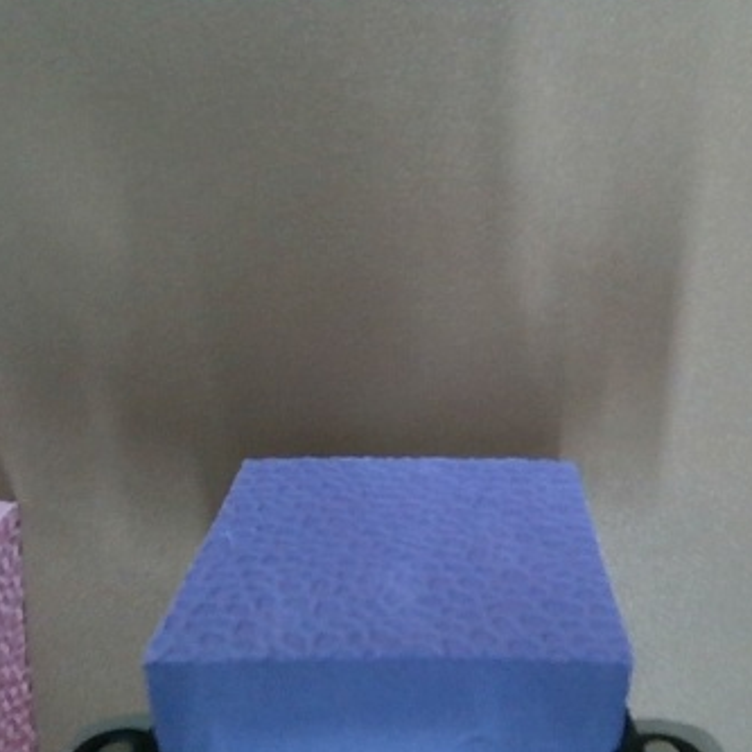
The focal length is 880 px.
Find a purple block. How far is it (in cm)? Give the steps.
Location: (389, 658)
Edges: (147, 681), (628, 681)
Size in the image = 628 - 147 = 481 px
Real size: about 5.8 cm
Distance = focal length * real size / size in the image = 880 * 5.8 / 481 = 10.6 cm
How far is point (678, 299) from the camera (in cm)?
16.4
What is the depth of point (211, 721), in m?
0.105
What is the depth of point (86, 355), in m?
0.162
